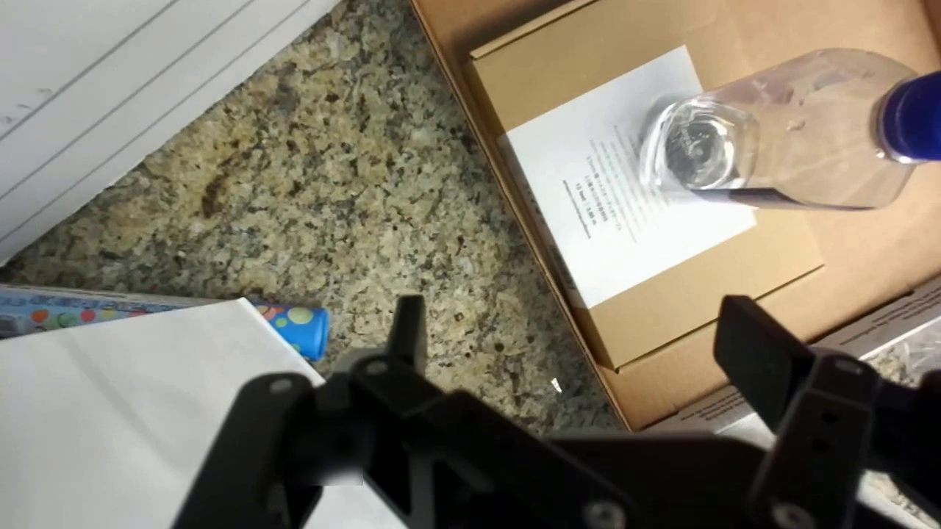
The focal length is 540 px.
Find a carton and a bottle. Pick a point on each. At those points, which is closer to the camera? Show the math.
Carton: pixel (880, 245), depth ≈ 39.7 cm
Bottle: pixel (811, 137), depth ≈ 23.3 cm
Compare the depths: 23.3 < 39.7
Closer to the camera: bottle
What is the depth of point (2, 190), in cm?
27.1
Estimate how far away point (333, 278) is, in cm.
37.4
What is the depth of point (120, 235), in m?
0.36
